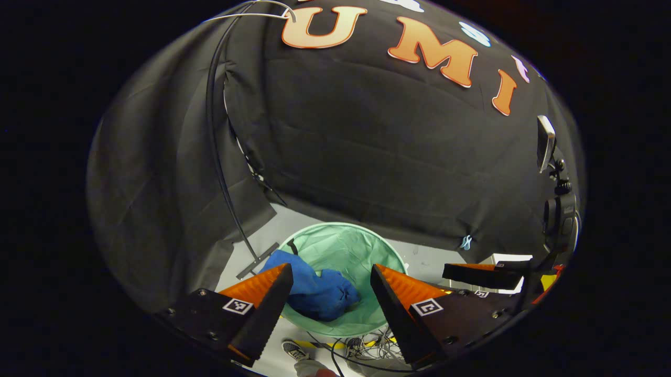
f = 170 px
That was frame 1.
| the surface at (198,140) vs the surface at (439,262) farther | The surface at (439,262) |
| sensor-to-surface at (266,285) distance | 4.1 in |
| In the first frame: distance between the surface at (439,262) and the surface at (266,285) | 48.2 in |
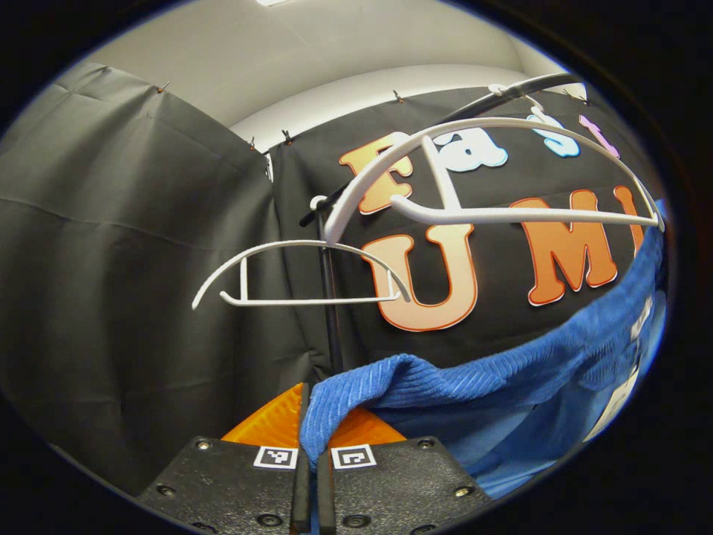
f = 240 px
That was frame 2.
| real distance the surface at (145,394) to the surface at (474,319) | 29.2 in |
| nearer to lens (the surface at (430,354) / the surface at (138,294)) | The surface at (138,294) |
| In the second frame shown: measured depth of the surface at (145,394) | 9.0 in |
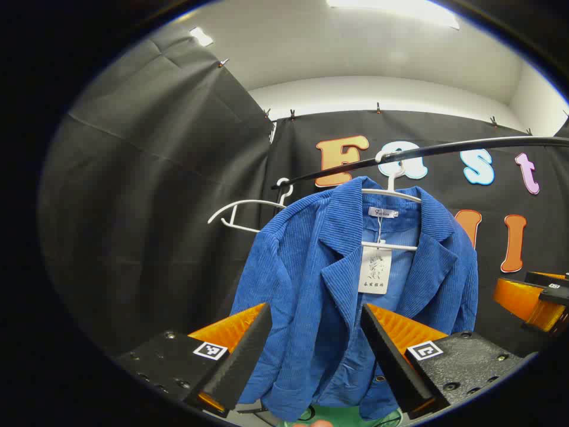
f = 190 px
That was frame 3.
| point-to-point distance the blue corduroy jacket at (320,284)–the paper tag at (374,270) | 3.7 in |
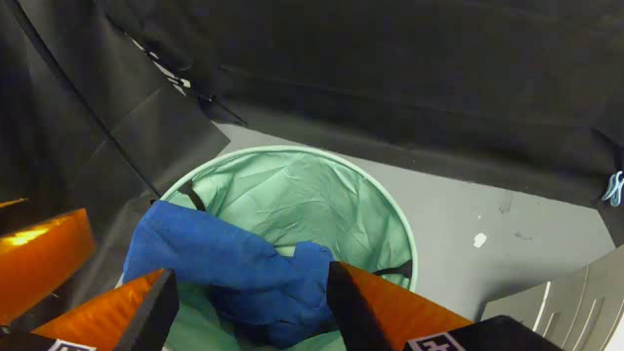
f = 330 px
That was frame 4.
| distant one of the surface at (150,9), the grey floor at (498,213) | The grey floor at (498,213) |
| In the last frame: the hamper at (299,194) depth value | 24.0 in |
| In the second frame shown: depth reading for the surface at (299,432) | 2.9 in |
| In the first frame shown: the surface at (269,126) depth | 26.1 in |
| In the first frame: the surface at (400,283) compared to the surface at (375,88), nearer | The surface at (400,283) |
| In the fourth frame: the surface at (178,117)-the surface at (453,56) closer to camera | The surface at (453,56) |
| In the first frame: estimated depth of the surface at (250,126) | 26.4 in |
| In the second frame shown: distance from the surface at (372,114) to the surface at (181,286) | 36.0 in |
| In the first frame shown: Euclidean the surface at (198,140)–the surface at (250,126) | 10.4 in |
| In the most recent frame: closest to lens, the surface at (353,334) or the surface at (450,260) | The surface at (353,334) |
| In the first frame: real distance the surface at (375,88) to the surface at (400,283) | 24.6 in |
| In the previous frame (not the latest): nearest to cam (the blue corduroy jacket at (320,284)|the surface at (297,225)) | The blue corduroy jacket at (320,284) |
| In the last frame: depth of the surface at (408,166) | 43.3 in |
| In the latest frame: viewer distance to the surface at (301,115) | 40.0 in |
